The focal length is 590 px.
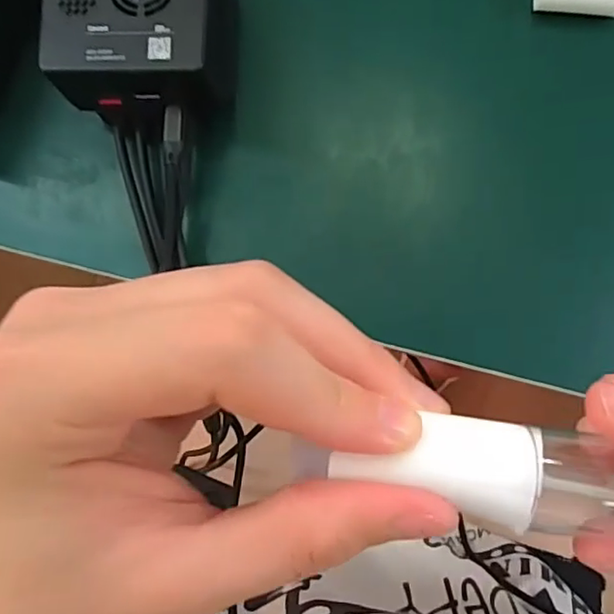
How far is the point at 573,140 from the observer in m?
0.303

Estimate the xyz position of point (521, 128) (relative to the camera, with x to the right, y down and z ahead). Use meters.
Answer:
(0.115, -0.095, 0.308)

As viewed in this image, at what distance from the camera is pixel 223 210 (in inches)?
12.01

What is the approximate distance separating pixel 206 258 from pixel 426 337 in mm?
128

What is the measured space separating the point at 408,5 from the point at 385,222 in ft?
0.368

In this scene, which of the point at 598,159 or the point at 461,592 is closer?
the point at 598,159

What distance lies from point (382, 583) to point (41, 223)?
11.19 inches

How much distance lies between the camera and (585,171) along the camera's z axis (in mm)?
304

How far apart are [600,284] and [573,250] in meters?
0.023

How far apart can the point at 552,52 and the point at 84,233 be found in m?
0.256

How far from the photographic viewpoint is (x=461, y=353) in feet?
1.073

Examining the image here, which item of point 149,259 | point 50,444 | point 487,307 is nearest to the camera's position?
point 50,444

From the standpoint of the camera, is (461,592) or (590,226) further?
(461,592)

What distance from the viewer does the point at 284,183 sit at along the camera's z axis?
31.3 centimetres

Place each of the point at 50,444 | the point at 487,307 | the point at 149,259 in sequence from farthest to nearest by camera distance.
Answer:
the point at 487,307 > the point at 149,259 > the point at 50,444

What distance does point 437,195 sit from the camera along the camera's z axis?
32.2 centimetres

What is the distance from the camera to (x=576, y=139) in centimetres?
30.2

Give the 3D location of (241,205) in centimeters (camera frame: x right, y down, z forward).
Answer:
(-3.2, -5.2, 30.7)

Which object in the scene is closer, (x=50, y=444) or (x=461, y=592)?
(x=50, y=444)

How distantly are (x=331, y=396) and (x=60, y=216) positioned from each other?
255 millimetres

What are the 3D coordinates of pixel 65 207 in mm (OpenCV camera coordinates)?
(-122, -51, 312)

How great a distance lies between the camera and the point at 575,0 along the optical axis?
0.283m

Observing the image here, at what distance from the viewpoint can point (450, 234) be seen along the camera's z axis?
0.324 meters
